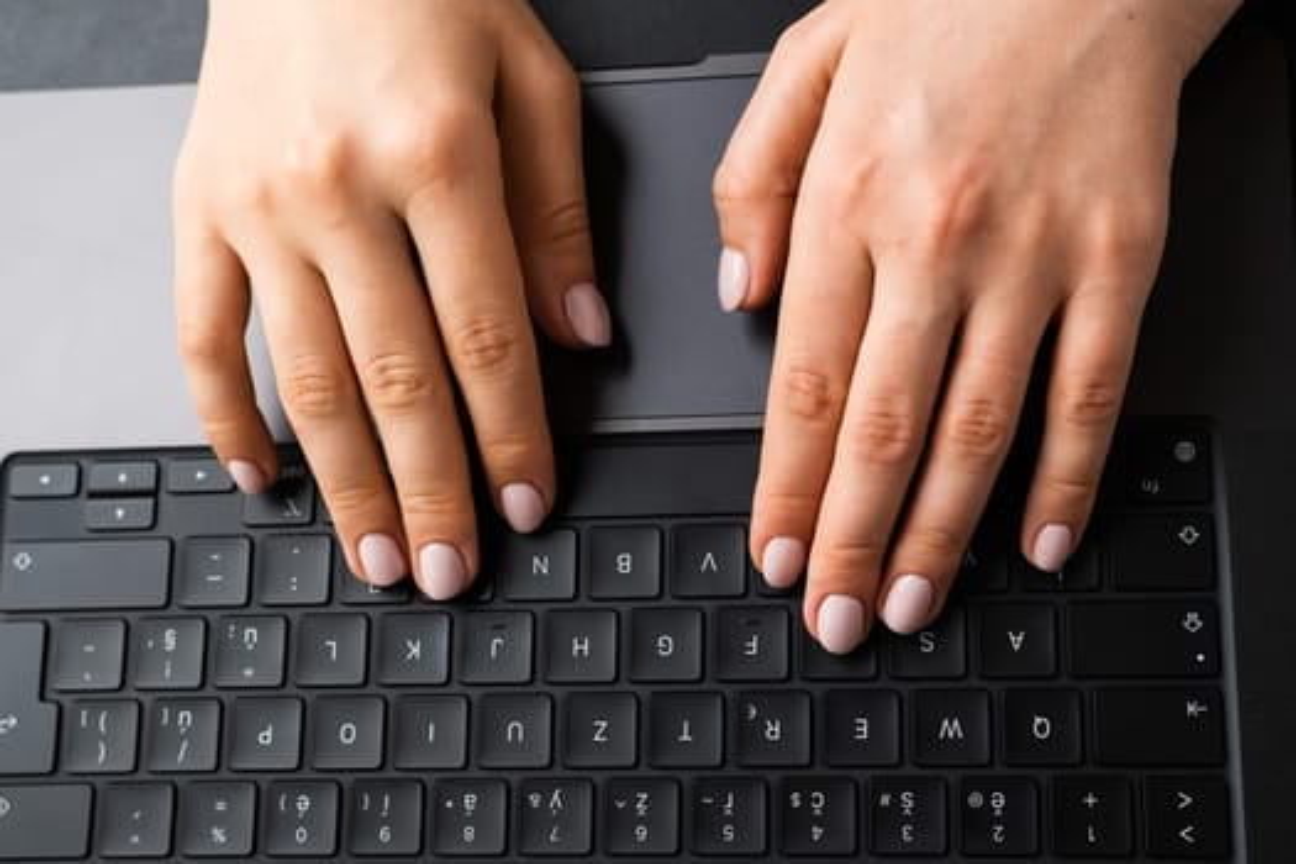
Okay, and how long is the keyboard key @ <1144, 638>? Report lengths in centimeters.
3.1 cm
